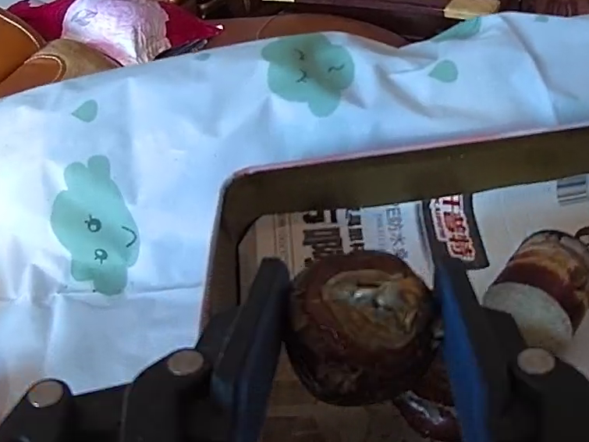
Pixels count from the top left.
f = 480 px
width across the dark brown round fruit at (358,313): 0.033 metres.
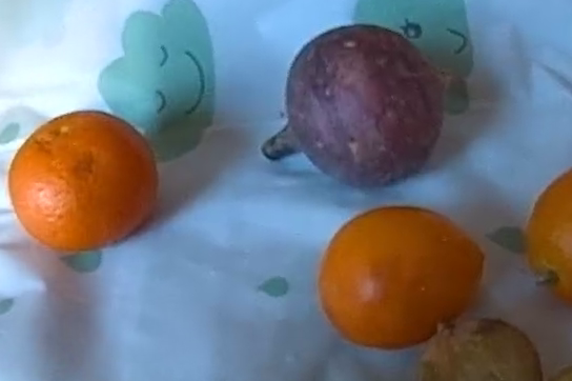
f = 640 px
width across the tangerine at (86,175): 0.045 metres.
